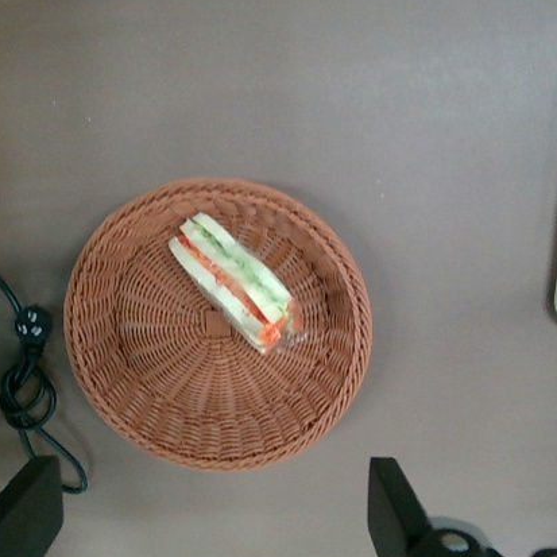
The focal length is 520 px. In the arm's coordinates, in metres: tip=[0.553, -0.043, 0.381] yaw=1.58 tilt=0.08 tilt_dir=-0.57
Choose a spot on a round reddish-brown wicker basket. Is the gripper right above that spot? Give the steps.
Round reddish-brown wicker basket: at (107, 370)
Where the gripper would land: (256, 281)
Offset right in the picture ~ -0.157 m
Offset up in the picture ~ -0.107 m
Picture right, in the arm's axes = (cos(yaw), sin(yaw)) = (cos(1.58), sin(1.58)) = (-0.009, 1.000)
Picture up, in the arm's axes = (-sin(yaw), cos(yaw)) = (-1.000, -0.009)
Move = offset right * picture right + offset up * picture up = -0.157 * (-0.009, 1.000) + (-0.107) * (-1.000, -0.009) = (0.108, -0.156) m
Goal = tip + move = (0.553, -0.043) + (0.108, -0.156) = (0.661, -0.199) m
Distance to move = sqrt(0.108**2 + (-0.156)**2) = 0.190 m
Lined up (within 0.02 m)? 0.190 >= 0.02, so no
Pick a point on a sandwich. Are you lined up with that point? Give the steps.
Sandwich: at (235, 283)
Where the gripper would land: (256, 281)
Offset right in the picture ~ -0.018 m
Offset up in the picture ~ -0.003 m
Picture right, in the arm's axes = (cos(yaw), sin(yaw)) = (cos(1.58), sin(1.58)) = (-0.009, 1.000)
Picture up, in the arm's axes = (-sin(yaw), cos(yaw)) = (-1.000, -0.009)
Move = offset right * picture right + offset up * picture up = -0.018 * (-0.009, 1.000) + (-0.003) * (-1.000, -0.009) = (0.003, -0.018) m
Goal = tip + move = (0.553, -0.043) + (0.003, -0.018) = (0.556, -0.061) m
Distance to move = sqrt(0.003**2 + (-0.018)**2) = 0.018 m
Lined up (within 0.02 m)? 0.018 < 0.02, so yes
